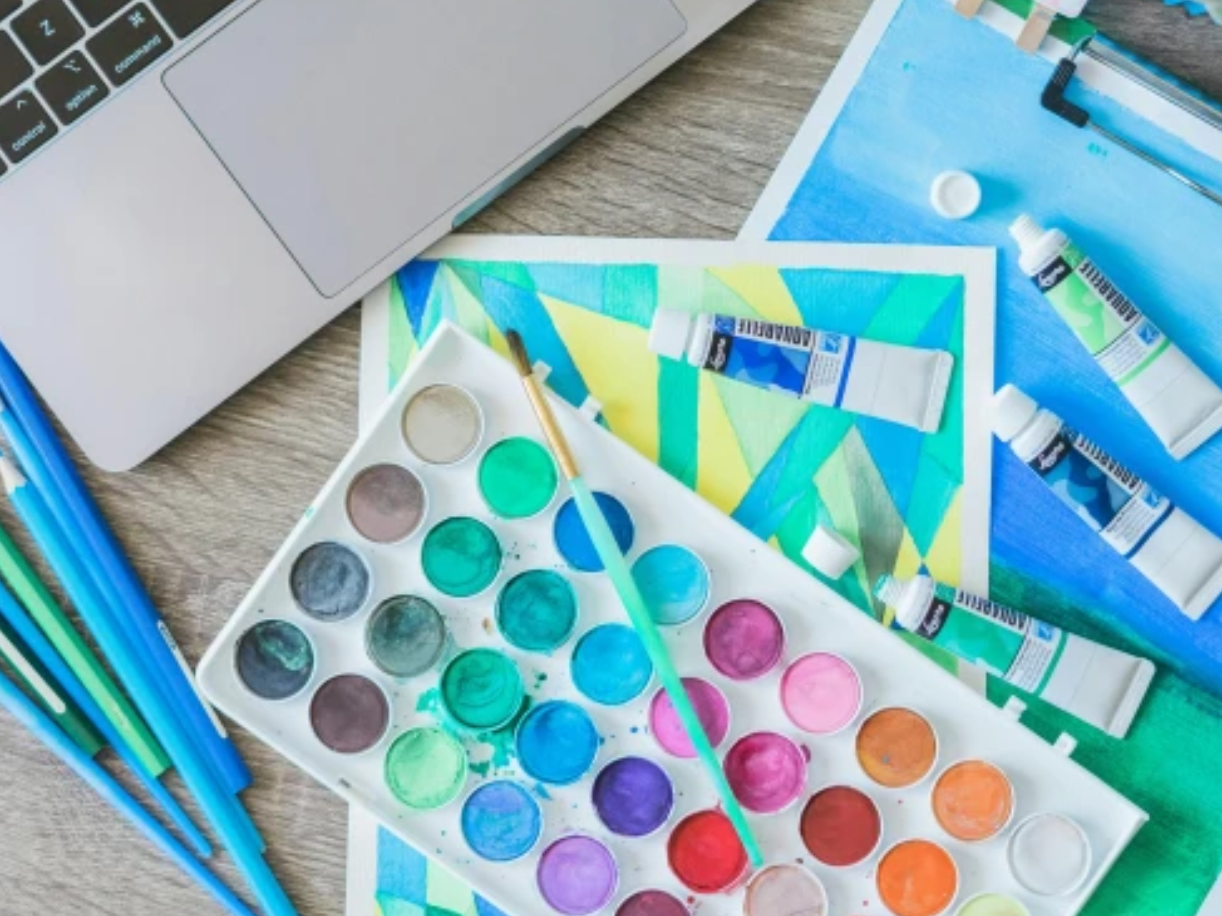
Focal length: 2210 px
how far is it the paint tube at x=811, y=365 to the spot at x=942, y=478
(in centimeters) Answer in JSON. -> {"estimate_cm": 5.4}
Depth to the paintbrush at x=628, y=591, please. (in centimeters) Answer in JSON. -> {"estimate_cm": 66.4}
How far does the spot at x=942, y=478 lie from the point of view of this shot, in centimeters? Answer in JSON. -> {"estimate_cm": 68.2}
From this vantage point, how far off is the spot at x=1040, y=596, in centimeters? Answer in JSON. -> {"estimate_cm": 67.9}
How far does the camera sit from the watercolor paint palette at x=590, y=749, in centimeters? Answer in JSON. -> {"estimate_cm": 67.7}
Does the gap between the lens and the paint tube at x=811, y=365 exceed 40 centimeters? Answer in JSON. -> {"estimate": true}
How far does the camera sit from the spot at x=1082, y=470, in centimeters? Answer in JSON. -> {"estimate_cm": 66.9}
